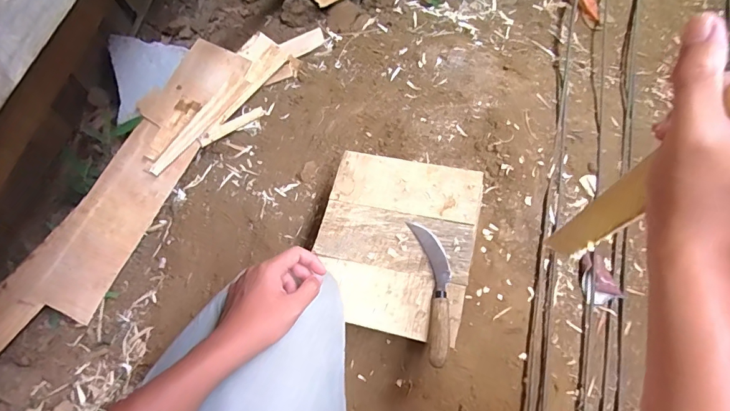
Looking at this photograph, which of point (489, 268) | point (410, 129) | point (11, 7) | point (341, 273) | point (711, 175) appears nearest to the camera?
point (711, 175)

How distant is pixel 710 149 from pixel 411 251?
0.451 metres

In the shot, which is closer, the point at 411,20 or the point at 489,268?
the point at 489,268

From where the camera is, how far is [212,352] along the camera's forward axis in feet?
1.371

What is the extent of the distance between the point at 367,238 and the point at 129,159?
1.712 feet

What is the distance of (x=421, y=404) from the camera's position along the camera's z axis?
659 mm

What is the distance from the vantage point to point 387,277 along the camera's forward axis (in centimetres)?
64.3

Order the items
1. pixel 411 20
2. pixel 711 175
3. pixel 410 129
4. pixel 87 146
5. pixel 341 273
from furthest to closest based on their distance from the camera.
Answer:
pixel 411 20 → pixel 87 146 → pixel 410 129 → pixel 341 273 → pixel 711 175

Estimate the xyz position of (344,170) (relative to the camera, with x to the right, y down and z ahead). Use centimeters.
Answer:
(-3.4, -5.7, 71.1)

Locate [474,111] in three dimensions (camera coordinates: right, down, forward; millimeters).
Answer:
(214, -182, 844)

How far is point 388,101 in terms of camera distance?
891 millimetres

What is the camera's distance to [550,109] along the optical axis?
0.910m

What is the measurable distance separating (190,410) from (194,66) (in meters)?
0.733

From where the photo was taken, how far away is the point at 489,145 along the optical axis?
83.1 cm

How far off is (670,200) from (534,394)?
558 millimetres

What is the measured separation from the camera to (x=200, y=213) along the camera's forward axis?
2.754 ft

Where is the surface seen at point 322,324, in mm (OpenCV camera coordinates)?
(-51, 143, 521)

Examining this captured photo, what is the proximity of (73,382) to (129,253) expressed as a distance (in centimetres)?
22.5

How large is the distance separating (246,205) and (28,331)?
433 mm

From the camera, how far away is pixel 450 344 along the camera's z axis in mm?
588

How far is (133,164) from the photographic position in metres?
0.848

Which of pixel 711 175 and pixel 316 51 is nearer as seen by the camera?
pixel 711 175

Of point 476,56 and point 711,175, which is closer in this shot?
point 711,175
